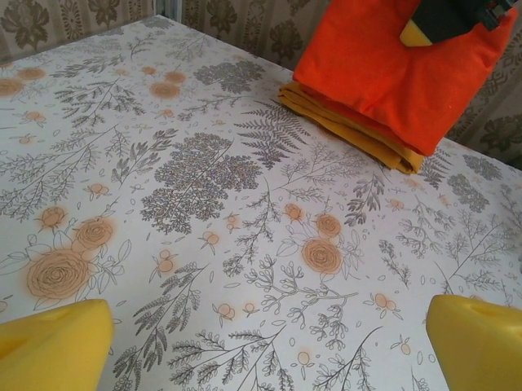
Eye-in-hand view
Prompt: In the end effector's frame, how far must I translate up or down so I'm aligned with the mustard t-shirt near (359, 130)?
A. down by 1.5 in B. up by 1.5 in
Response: A

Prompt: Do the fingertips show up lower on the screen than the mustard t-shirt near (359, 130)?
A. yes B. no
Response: A

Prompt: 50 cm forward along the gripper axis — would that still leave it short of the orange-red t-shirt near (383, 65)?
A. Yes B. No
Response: B

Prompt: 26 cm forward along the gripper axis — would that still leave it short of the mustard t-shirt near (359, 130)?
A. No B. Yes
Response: B

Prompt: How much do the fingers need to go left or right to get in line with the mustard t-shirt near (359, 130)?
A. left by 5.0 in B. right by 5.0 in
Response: B

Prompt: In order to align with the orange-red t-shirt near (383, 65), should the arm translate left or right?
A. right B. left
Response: A

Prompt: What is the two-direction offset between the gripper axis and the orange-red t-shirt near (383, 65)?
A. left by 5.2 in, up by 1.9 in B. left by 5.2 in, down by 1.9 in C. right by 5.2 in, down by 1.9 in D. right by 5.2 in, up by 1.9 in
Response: D

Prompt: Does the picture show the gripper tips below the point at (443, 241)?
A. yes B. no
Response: A

